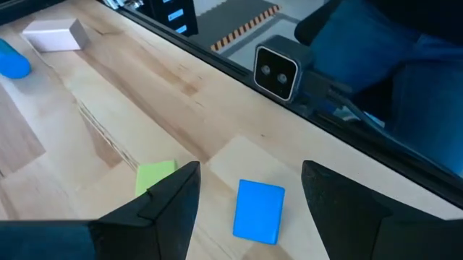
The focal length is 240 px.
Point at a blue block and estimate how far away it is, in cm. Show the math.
Position in the image: (258, 211)
Edge pixels: (253, 241), (263, 183)
Span in the image = √((263 − 253)² + (241 − 183)²) = 59 px
Physical span ≈ 3.8 cm
Depth = focal length × physical span / span in the image = 240 × 3.8 / 59 = 15.5 cm
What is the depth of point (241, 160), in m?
0.196
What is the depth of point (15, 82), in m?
0.278
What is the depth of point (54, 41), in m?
0.302
